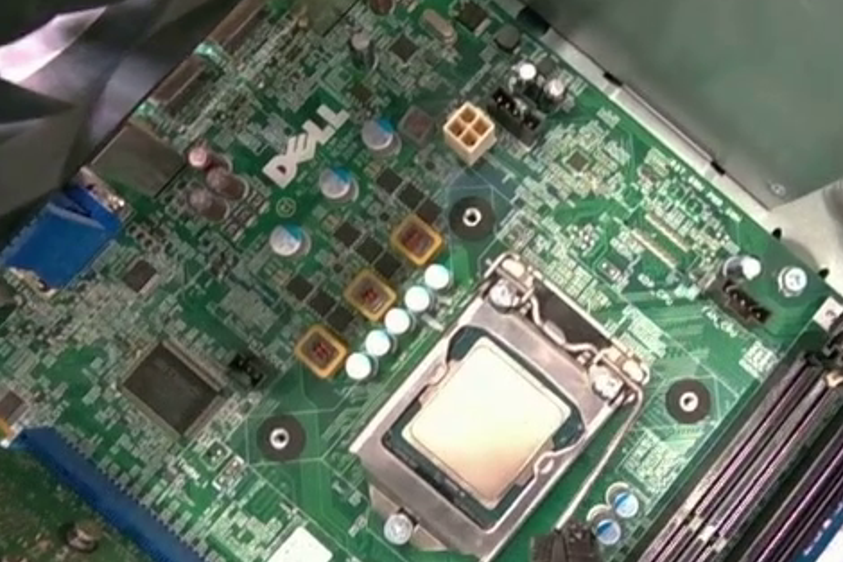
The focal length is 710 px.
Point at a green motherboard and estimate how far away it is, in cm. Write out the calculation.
Pixel: (207, 368)
Opposite edges: (199, 554), (589, 84)
Size in pixels = sqrt((589 - 199)**2 + (554 - 84)**2) = 611 px
Physical size ~ 15.9 cm
Distance = focal length * physical size / size in pixels = 710 * 15.9 / 611 = 18.5 cm
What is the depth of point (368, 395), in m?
0.183
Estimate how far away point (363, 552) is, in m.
0.180
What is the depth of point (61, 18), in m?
0.135
